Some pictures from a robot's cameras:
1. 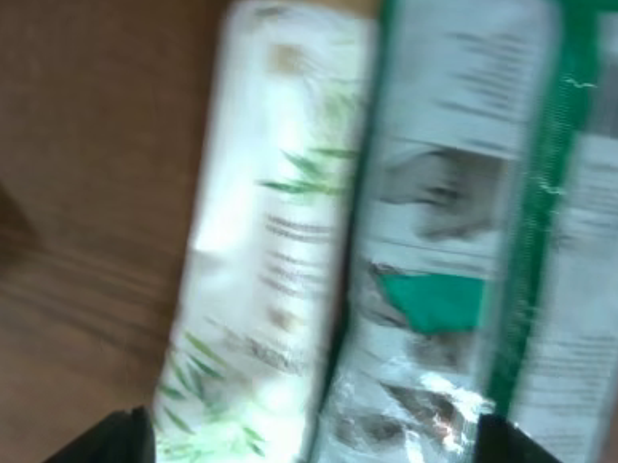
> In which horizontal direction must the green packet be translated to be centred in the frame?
Left
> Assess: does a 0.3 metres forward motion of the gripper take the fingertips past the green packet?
Yep
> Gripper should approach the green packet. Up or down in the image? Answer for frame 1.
Up
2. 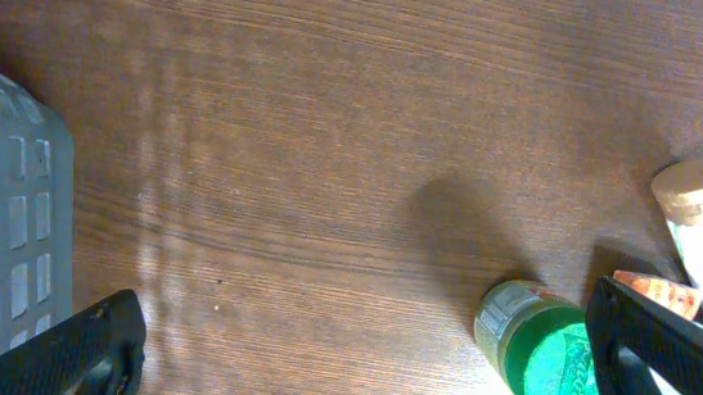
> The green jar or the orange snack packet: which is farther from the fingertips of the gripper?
The orange snack packet
